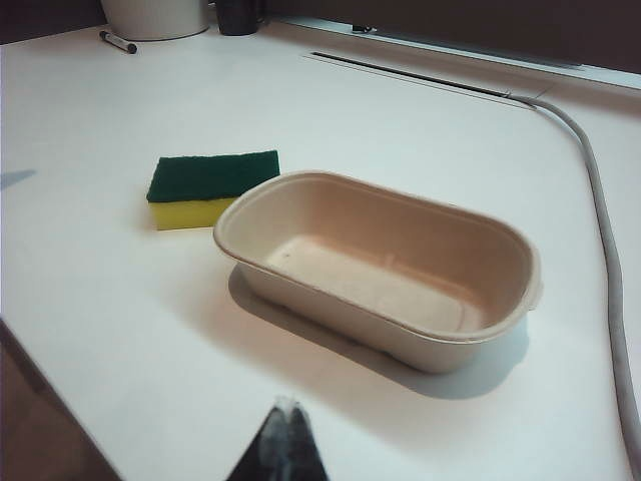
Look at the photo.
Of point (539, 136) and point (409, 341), point (409, 341) is higher.
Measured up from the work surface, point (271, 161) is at one inch.
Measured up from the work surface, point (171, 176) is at one inch.
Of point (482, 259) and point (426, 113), point (426, 113) is lower.
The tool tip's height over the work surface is five inches.
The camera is eight inches above the work surface.
